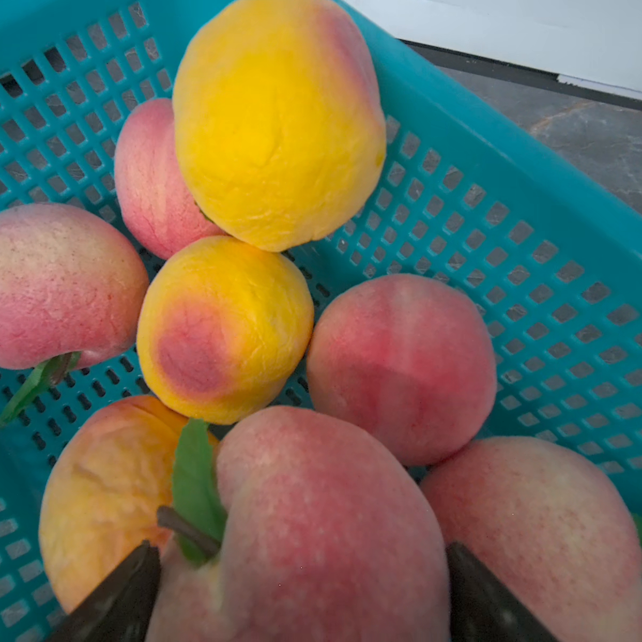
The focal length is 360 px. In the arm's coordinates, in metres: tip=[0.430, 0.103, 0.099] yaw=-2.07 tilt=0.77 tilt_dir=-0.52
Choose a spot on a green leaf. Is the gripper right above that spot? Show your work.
Green leaf: pixel (195, 478)
Spot straight below the gripper: (302, 523)
Gap right in the picture ≈ -0.029 m
Gap up in the picture ≈ 0.011 m
Picture right, in the arm's axes = (cos(yaw), sin(yaw)) = (cos(-2.07), sin(-2.07)) = (-0.479, -0.878)
Picture up, in the arm's axes = (-sin(yaw), cos(yaw)) = (0.878, -0.479)
Move = gap right × picture right + gap up × picture up = -0.029 × (-0.479, -0.878) + 0.011 × (0.878, -0.479) = (0.024, 0.020) m
New position = tip + move = (0.430, 0.103) + (0.024, 0.020) = (0.454, 0.123) m
Length of the move = √(0.024² + 0.020²) = 0.031 m
Lined up (within 0.02 m)? 0.031 ≥ 0.02, so no
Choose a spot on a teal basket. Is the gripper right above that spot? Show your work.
Teal basket: pixel (574, 223)
Spot straight below the gripper: (302, 523)
Gap right in the picture ≈ 0.091 m
Gap up in the picture ≈ 0.085 m
Picture right, in the arm's axes = (cos(yaw), sin(yaw)) = (cos(-2.07), sin(-2.07)) = (-0.479, -0.878)
Picture up, in the arm's axes = (-sin(yaw), cos(yaw)) = (0.878, -0.479)
Move = gap right × picture right + gap up × picture up = 0.091 × (-0.479, -0.878) + 0.085 × (0.878, -0.479) = (0.031, -0.121) m
New position = tip + move = (0.430, 0.103) + (0.031, -0.121) = (0.461, -0.018) m
Length of the move = √(0.031² + (-0.121)²) = 0.125 m
Lined up (within 0.02 m)? 0.125 ≥ 0.02, so no
